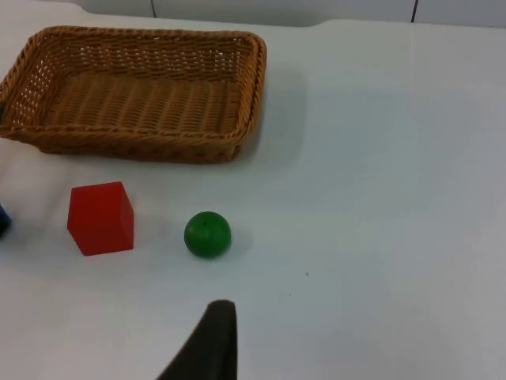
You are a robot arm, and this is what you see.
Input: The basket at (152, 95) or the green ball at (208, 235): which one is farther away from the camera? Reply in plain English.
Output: Ranking the basket at (152, 95) and the green ball at (208, 235) by depth, the farther comes out as the basket.
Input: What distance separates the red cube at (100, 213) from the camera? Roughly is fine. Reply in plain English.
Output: The depth of the red cube at (100, 213) is 44cm.
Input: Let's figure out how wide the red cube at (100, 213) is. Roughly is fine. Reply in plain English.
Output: The true width of the red cube at (100, 213) is 7cm.
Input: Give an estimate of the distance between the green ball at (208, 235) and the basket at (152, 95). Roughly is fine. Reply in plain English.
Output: The green ball at (208, 235) and the basket at (152, 95) sit about 25cm from each other.
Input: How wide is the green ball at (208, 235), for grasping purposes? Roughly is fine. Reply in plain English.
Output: The span of the green ball at (208, 235) from edge to edge is 4cm.
